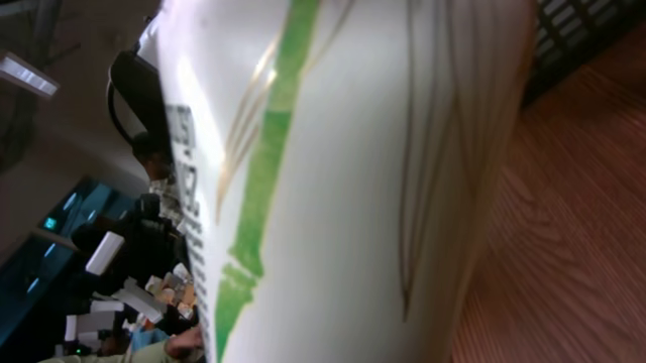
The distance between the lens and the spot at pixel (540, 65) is four hundred ninety-eight millimetres.
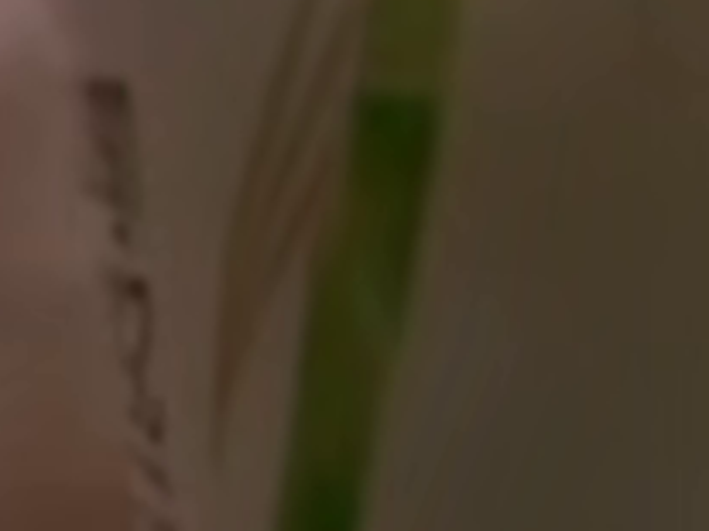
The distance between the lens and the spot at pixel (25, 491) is two hundred ninety-seven millimetres.
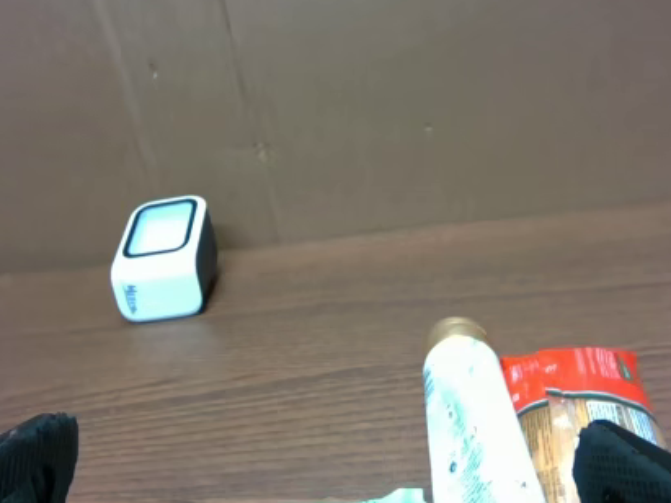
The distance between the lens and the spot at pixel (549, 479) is two hundred fifty-seven millimetres.
